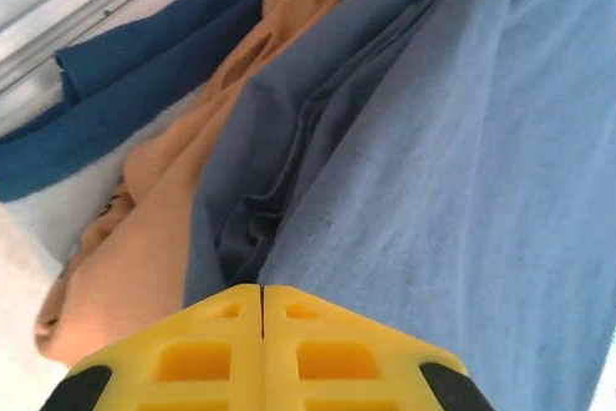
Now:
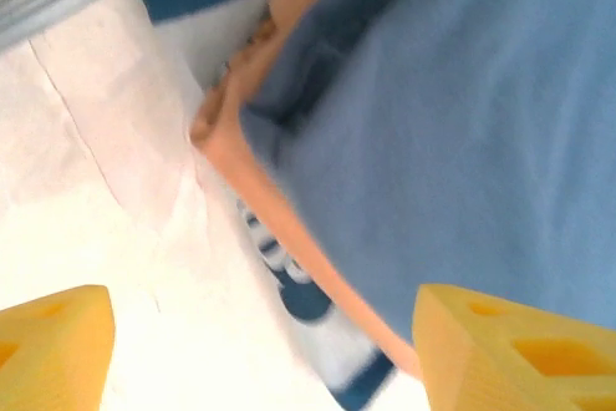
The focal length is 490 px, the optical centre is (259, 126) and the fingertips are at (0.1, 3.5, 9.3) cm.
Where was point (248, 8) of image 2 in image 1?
[102, 171]
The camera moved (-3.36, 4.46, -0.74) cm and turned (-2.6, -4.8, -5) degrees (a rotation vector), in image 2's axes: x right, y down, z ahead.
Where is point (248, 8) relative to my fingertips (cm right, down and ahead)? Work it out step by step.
Same point in image 1: (102, 171)
Lens distortion: small
Without the rotation = (102, 171) rotated by (2.6, 4.8, 5) degrees = (144, 136)
Parallax in y = 136 - 8 = 128 px
Pixels from centre = 136 - 126 = 10 px
Depth = (focal length * move down - pixels from centre * move ahead) / parallax = (490 * 4.46 - 10 * (-0.74)) / 128 = (2185.4 - (-7.4)) / 128 = 2192.8 / 128 = 17.1 cm
Right of the camera = (x - centre x) * depth / focal length = (248 - 259) * 17.1 / 490 = -0.4 cm
Down from the camera = (y - centre y) * depth / focal length = (8 - 126) * 17.1 / 490 = -4.1 cm
From the fingertips = (right, down, depth) - fingertips = (-0.4, -4.1, 17.1) - (0.1, 3.5, 9.3) = (-0.5, -7.6, 7.8) cm
Between the fingers? no
